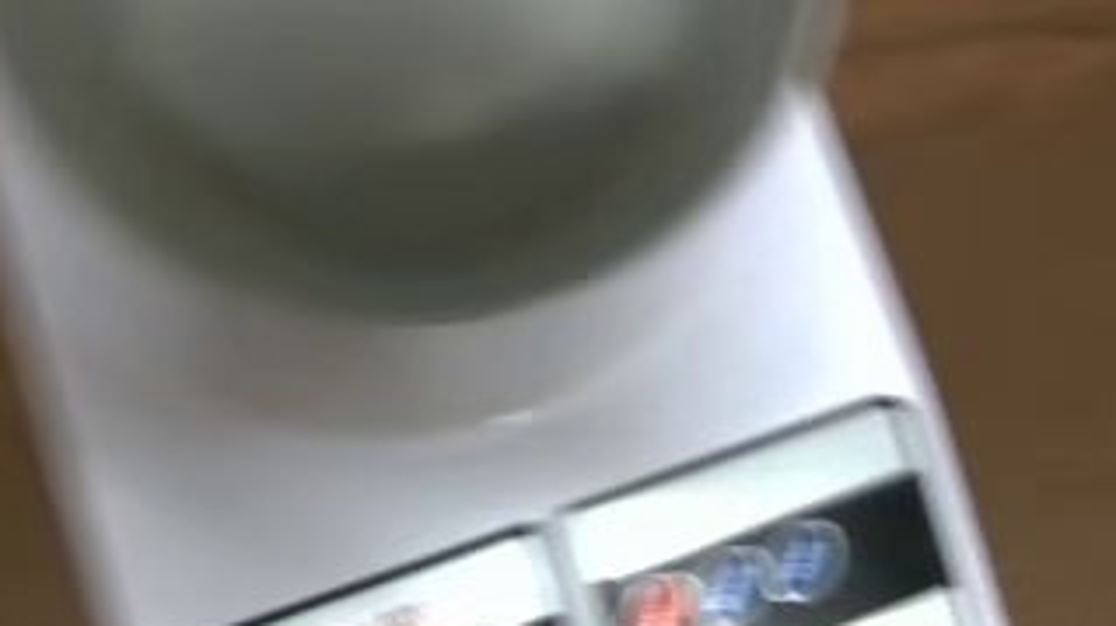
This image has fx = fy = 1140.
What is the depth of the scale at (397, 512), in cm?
20.6
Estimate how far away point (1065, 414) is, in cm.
24.4
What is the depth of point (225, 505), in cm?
19.6
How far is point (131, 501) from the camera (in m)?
0.194
